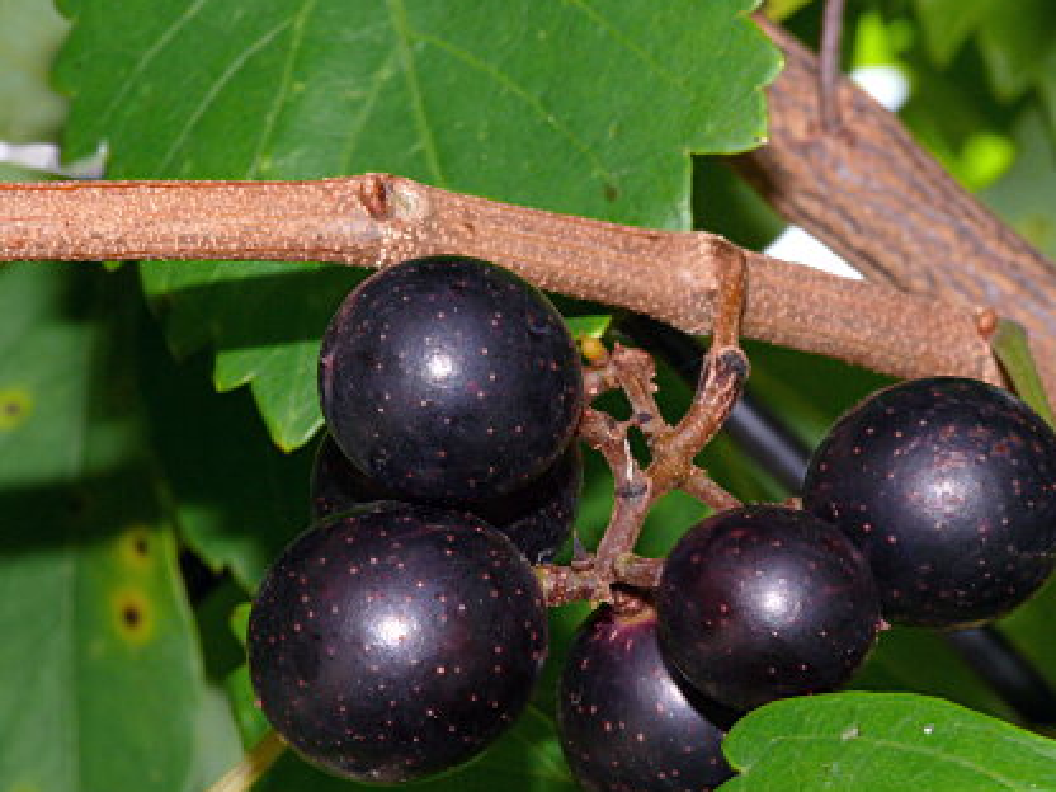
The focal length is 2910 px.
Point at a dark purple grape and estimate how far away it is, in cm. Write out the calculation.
Location: (397, 640)
Edges: (257, 689), (539, 592)
Apparent span = √((539 - 257)² + (689 - 592)²) = 298 px
Actual span ≈ 1.7 cm
Depth = focal length × actual span / apparent span = 2910 × 1.7 / 298 = 16.6 cm
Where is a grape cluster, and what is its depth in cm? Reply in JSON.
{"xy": [508, 493], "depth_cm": 17.6}
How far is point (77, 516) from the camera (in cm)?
25.4
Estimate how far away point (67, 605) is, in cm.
25.4
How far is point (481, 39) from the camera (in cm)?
20.9
